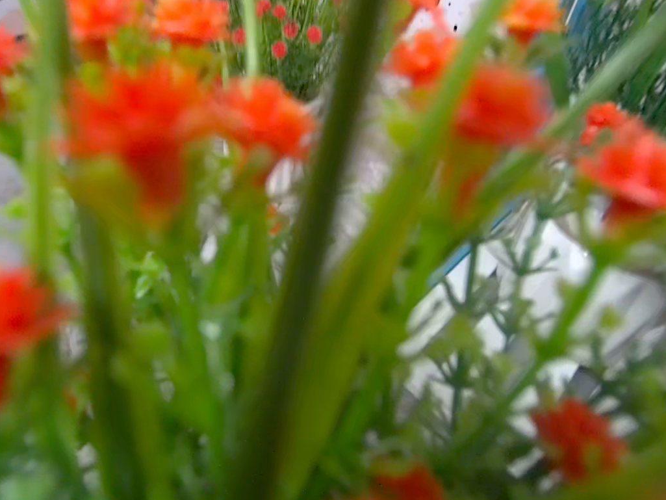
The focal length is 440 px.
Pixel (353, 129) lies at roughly 1.7 inches from the camera.
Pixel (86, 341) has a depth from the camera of 1.8 inches.
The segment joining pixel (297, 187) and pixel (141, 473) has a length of 1.5 inches.
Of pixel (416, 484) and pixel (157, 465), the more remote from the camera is pixel (416, 484).
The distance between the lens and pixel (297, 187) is 2.2 inches.
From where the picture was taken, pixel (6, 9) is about 18.4 inches away.
